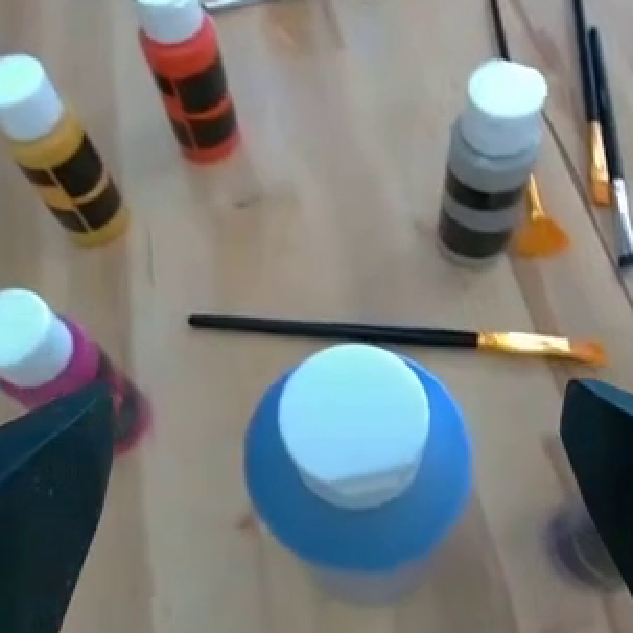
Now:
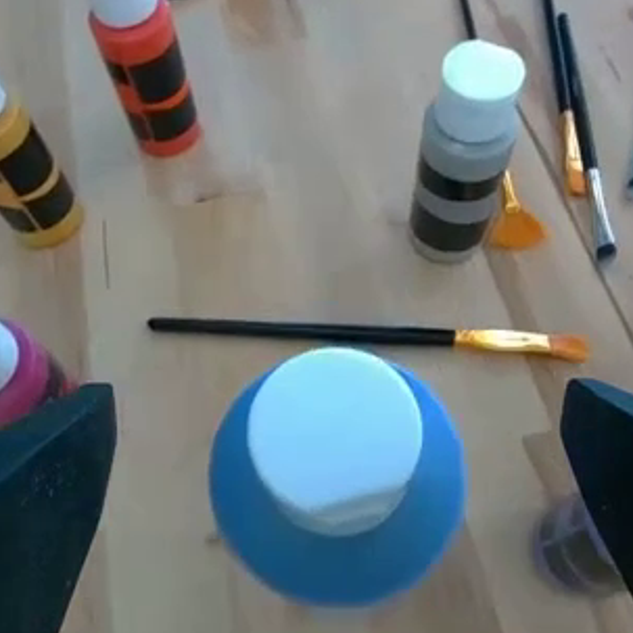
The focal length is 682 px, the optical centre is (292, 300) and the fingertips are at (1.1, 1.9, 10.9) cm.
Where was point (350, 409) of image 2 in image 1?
[366, 400]
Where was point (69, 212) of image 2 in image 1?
[117, 212]
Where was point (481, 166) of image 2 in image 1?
[505, 178]
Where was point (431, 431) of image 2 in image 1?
[438, 421]
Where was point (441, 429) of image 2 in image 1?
[451, 420]
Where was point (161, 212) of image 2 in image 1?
[203, 215]
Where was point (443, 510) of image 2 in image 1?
[449, 491]
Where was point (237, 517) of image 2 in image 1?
[268, 492]
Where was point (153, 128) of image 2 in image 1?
[196, 136]
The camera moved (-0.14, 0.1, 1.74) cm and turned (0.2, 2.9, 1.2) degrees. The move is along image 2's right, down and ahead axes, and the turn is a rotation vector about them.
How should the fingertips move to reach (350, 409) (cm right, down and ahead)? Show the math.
Match in image 1: (366, 400)
Lens distortion: small
With the camera's turn undone = (366, 400) rotated by (-0.2, -2.9, -1.2) degrees = (333, 401)
Disparity in x = 333 - 350 = -17 px
Pixels from centre = 333 - 292 = 41 px
Depth = (focal length * move right - pixels from centre * move ahead) / disparity = (682 * (-0.14) - 41 * 1.74) / (-17) = (-95.48 - 71.34) / (-17) = -166.82 / (-17) = 9.8 cm
Right of the camera = (x - centre x) * depth / focal length = (350 - 292) * 9.8 / 682 = 0.8 cm
Down from the camera = (y - centre y) * depth / focal length = (409 - 300) * 9.8 / 682 = 1.6 cm
From the fingertips = (right, down, depth) - fingertips = (0.8, 1.6, 9.8) - (1.1, 1.9, 10.9) = (-0.3, -0.3, -1.1) cm
Would the fingertips close on that exact spot? yes
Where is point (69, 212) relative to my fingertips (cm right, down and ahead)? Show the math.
Match in image 1: (117, 212)
Lens distortion: small
With the camera's turn undone = (117, 212) rotated by (-0.2, -2.9, -1.2) degrees = (78, 217)
Disparity in x = 78 - 69 = 9 px, too small to triangulate
Estimated depth ~ 31.3 cm
Right of the camera = (x - centre x) * depth / focal length = (69 - 292) * 31.3 / 682 = -10.2 cm
Down from the camera = (y - centre y) * depth / focal length = (212 - 300) * 31.3 / 682 = -4.0 cm
From the fingertips = (right, down, depth) - fingertips = (-10.2, -4.0, 31.3) - (1.1, 1.9, 10.9) = (-11.3, -5.9, 20.4) cm
Would the fingertips close on that exact spot? no
